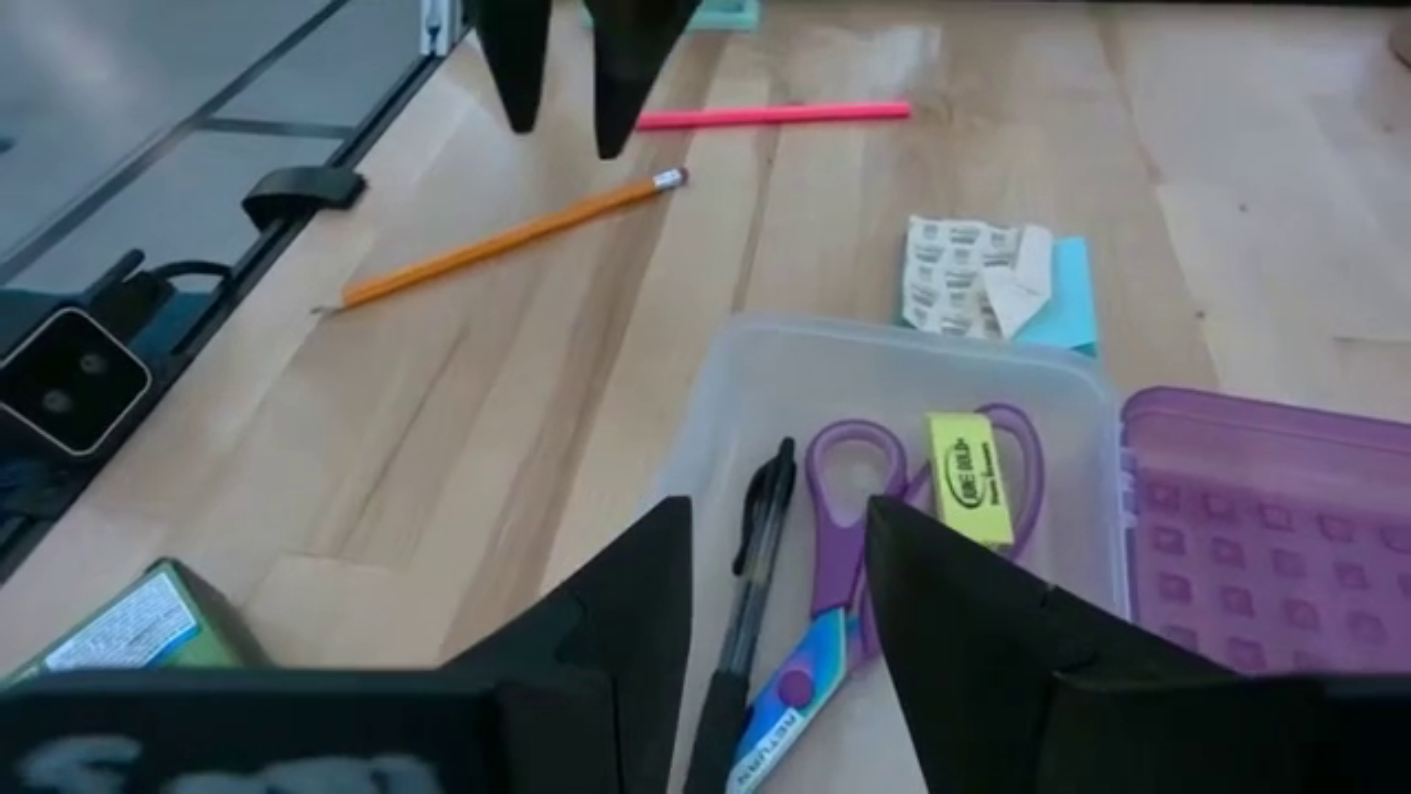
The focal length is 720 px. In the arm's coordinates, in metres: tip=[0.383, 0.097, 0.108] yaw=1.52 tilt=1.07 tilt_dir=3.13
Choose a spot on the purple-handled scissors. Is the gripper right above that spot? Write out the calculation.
Purple-handled scissors: pixel (841, 647)
Where the gripper would land: (778, 727)
Gap right in the image ~ 0.019 m
Gap up in the image ~ 0.021 m
Image right, in the arm's axes = (cos(yaw), sin(yaw)) = (cos(1.52), sin(1.52)) = (0.051, 0.999)
Image up, in the arm's axes = (-sin(yaw), cos(yaw)) = (-0.999, 0.051)
Move = gap right * image right + gap up * image up = 0.019 * (0.051, 0.999) + 0.021 * (-0.999, 0.051) = (-0.020, 0.020) m
Target = tip + move = (0.383, 0.097) + (-0.020, 0.020) = (0.363, 0.117) m
Distance to move = sqrt((-0.020)**2 + 0.020**2) = 0.028 m
Lined up (within 0.02 m)? 0.028 >= 0.02, so no
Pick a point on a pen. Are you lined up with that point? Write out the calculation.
Pen: pixel (772, 484)
Where the gripper would land: (778, 727)
Gap right in the image ~ 0.003 m
Gap up in the image ~ 0.077 m
Image right, in the arm's axes = (cos(yaw), sin(yaw)) = (cos(1.52), sin(1.52)) = (0.051, 0.999)
Image up, in the arm's axes = (-sin(yaw), cos(yaw)) = (-0.999, 0.051)
Move = gap right * image right + gap up * image up = 0.003 * (0.051, 0.999) + 0.077 * (-0.999, 0.051) = (-0.077, 0.007) m
Target = tip + move = (0.383, 0.097) + (-0.077, 0.007) = (0.306, 0.104) m
Distance to move = sqrt((-0.077)**2 + 0.007**2) = 0.077 m
Lined up (within 0.02 m)? 0.077 >= 0.02, so no
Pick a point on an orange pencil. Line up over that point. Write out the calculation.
Orange pencil: pixel (360, 294)
Where the gripper would land: (778, 727)
Gap right in the image ~ -0.175 m
Gap up in the image ~ 0.186 m
Image right, in the arm's axes = (cos(yaw), sin(yaw)) = (cos(1.52), sin(1.52)) = (0.051, 0.999)
Image up, in the arm's axes = (-sin(yaw), cos(yaw)) = (-0.999, 0.051)
Move = gap right * image right + gap up * image up = -0.175 * (0.051, 0.999) + 0.186 * (-0.999, 0.051) = (-0.195, -0.165) m
Target = tip + move = (0.383, 0.097) + (-0.195, -0.165) = (0.188, -0.068) m
Distance to move = sqrt((-0.195)**2 + (-0.165)**2) = 0.255 m
Lined up before the move (within 0.02 m)? 0.255 >= 0.02, so no
